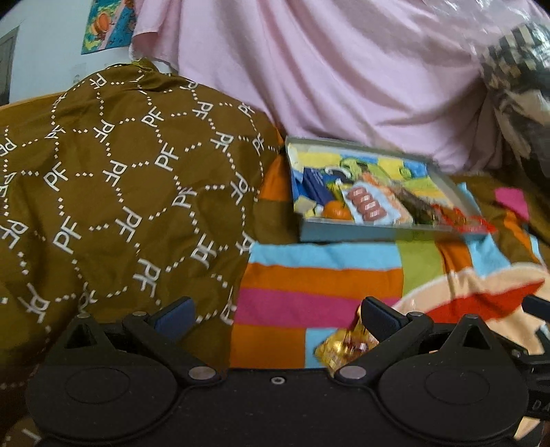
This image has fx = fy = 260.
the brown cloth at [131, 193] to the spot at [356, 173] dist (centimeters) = 38.5
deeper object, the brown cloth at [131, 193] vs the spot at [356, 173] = spot at [356, 173]
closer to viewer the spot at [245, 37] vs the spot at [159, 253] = spot at [159, 253]
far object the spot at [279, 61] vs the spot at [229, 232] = spot at [279, 61]
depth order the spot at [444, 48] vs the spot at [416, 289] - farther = spot at [444, 48]
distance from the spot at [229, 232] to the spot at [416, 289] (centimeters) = 24.7
